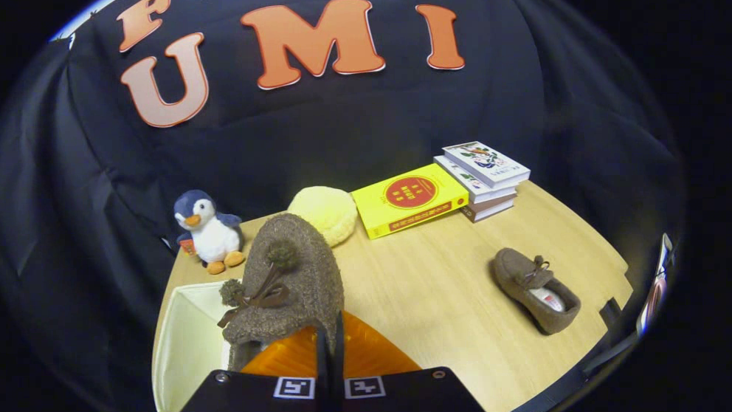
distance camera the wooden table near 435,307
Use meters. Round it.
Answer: 0.39 m
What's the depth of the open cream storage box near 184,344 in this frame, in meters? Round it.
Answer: 0.22 m
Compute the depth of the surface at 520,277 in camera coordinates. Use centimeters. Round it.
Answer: 33 cm
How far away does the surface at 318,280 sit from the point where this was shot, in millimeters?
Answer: 136 mm
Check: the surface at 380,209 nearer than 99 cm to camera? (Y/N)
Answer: Y
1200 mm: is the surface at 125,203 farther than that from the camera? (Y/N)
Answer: N
